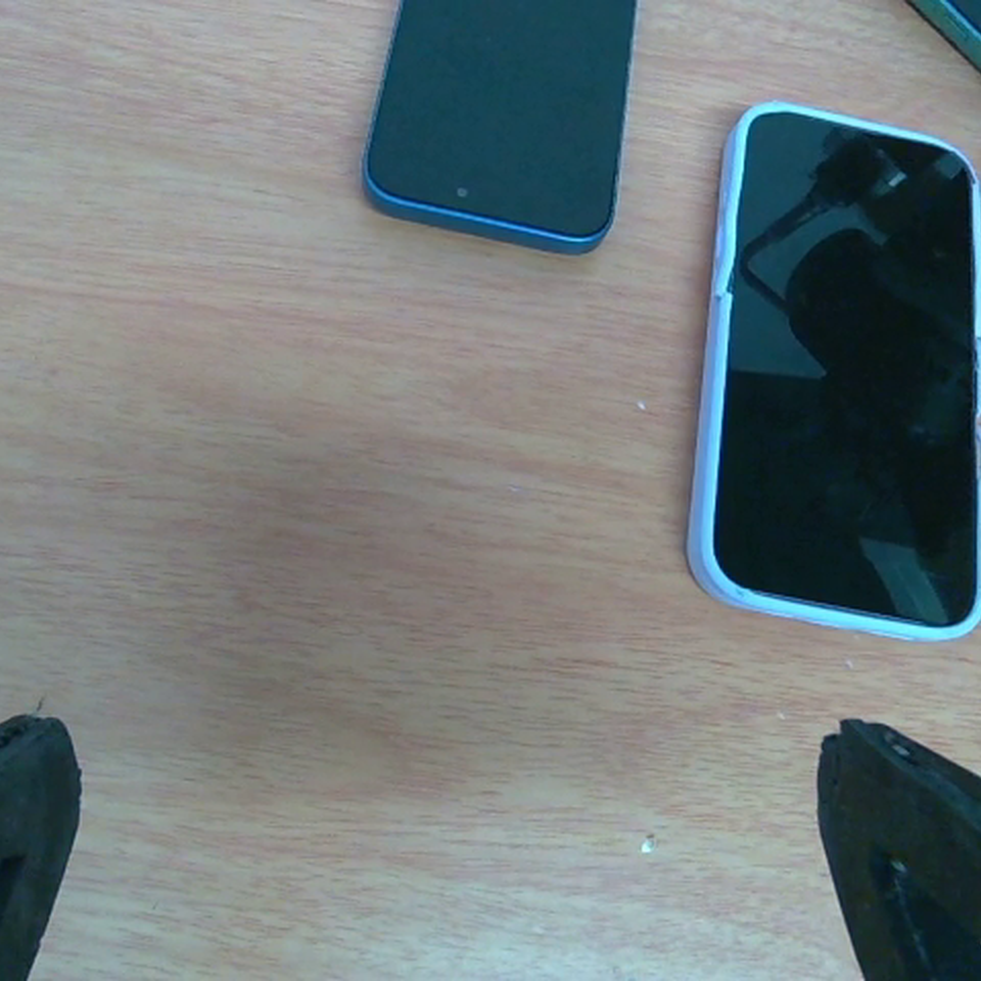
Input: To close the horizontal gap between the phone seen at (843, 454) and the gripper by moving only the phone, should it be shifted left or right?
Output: left
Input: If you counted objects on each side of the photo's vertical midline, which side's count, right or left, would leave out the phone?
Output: left
